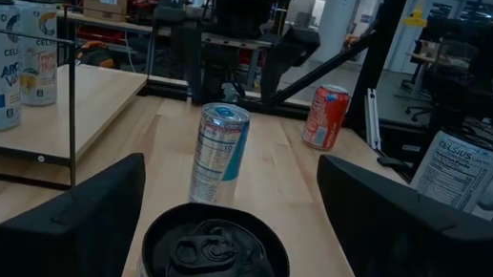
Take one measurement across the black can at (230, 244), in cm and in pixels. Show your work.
Physical size ≈ 5.4 cm
Edge pixels: (143, 244), (282, 244)
Apparent size = 282 − 143 = 139 px
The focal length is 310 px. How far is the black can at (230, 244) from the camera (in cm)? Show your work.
Distance from the camera = focal length × physical size ÷ apparent size = 310 × 5.4 ÷ 139 = 12.0 cm
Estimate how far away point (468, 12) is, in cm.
405.3
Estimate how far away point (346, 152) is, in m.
0.625
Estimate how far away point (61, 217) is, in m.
0.060
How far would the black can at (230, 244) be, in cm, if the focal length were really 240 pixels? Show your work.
Distance from the camera = focal length × physical size ÷ apparent size = 240 × 5.4 ÷ 139 = 9.3 cm
